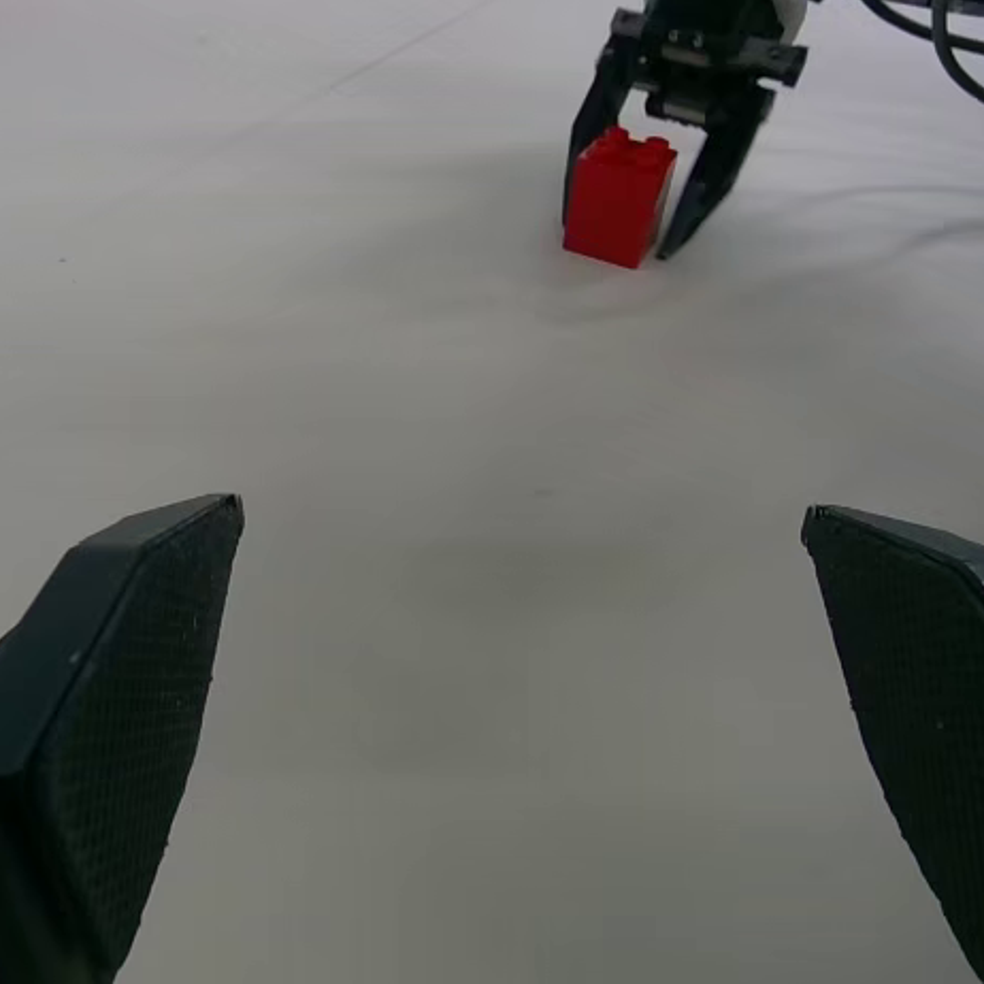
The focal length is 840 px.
For a 0.85 in opening, is the red cube narrow enough?
(A) No
(B) Yes
Answer: A
Find the depth of the red cube.
(A) 5.8 in
(B) 12.7 in
(C) 2.7 in
Answer: B
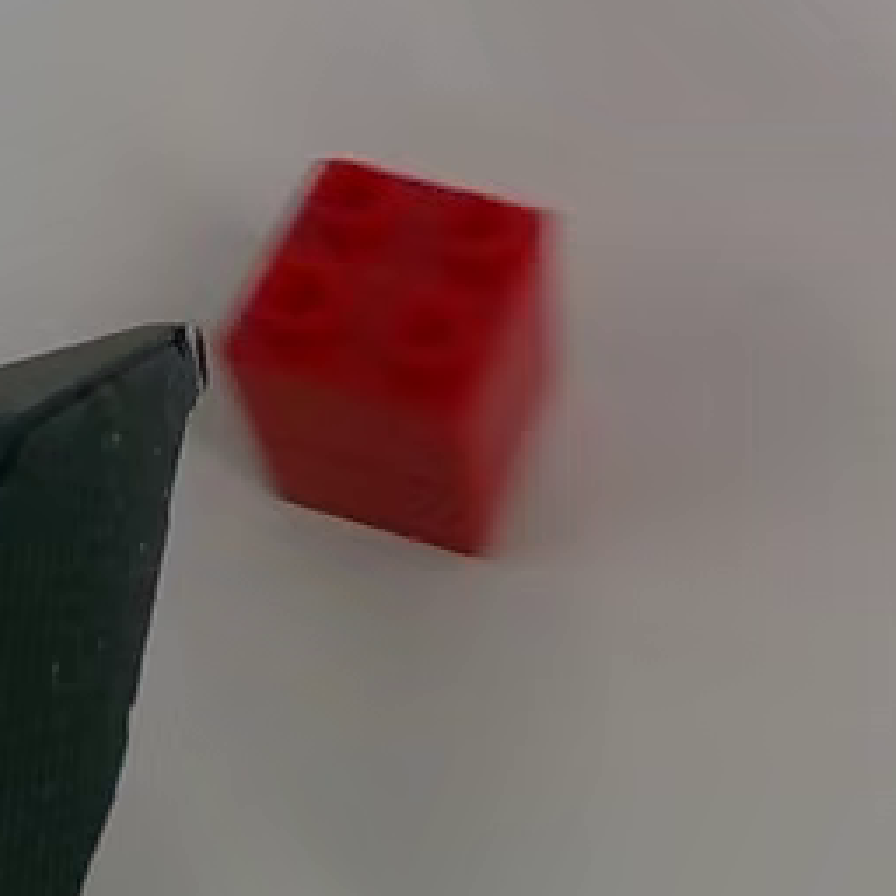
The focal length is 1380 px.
Find the depth of the red cube.
(A) 3.9 in
(B) 6.2 in
Answer: B
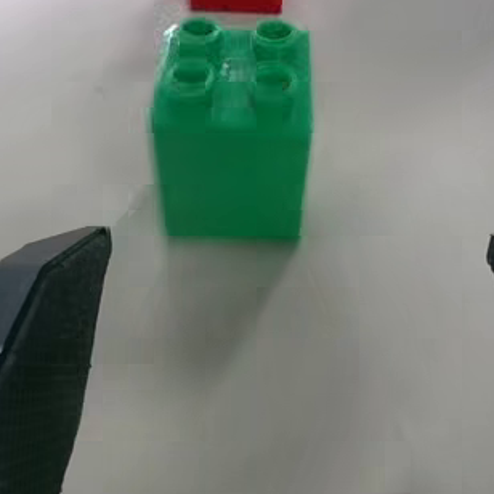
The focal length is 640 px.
Find the depth of the green cube.
(A) 7.7 in
(B) 5.3 in
Answer: B
